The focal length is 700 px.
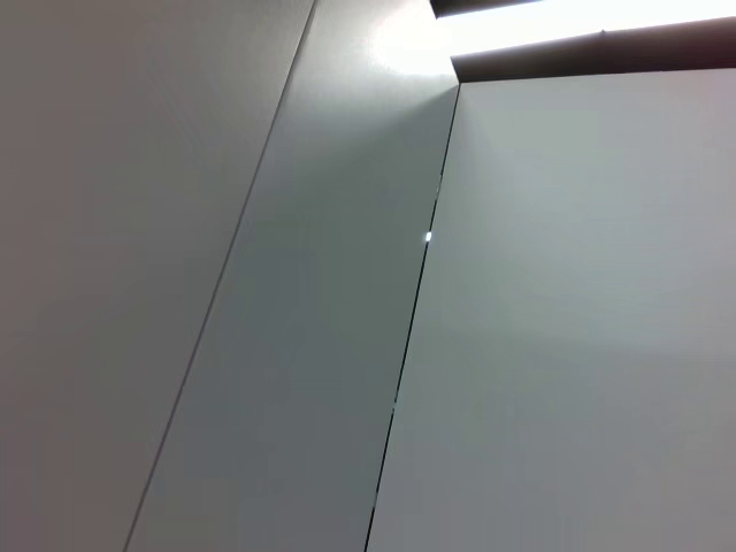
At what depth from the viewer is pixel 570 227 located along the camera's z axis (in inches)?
36.64

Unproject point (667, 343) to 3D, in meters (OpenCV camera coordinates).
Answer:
(0.352, 0.074, 0.811)

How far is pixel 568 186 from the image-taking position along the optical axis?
963 mm

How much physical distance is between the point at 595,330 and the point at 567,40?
233.4cm

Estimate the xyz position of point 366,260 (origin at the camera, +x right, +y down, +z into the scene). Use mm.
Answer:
(7, -22, 815)

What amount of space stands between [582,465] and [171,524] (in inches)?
18.32

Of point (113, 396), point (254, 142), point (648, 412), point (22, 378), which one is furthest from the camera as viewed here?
point (648, 412)

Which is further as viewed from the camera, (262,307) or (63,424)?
(262,307)

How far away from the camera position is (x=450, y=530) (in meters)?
0.799

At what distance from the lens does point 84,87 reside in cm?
43.9

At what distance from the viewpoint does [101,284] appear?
1.488 feet

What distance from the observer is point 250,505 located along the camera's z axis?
607mm

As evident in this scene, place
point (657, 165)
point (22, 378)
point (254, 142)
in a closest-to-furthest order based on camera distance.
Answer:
point (22, 378), point (254, 142), point (657, 165)

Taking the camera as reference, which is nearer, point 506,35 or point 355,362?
point 355,362

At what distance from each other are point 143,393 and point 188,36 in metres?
0.264

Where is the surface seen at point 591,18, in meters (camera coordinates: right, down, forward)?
(0.889, -1.001, 2.719)

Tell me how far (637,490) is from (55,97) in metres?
0.665

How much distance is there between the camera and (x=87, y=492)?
445 millimetres

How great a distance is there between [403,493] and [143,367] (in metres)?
0.448

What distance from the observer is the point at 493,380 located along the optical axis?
865 mm

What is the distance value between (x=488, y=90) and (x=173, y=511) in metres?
0.821

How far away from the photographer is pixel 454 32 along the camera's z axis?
312.3 cm

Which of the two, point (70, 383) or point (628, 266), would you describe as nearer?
point (70, 383)
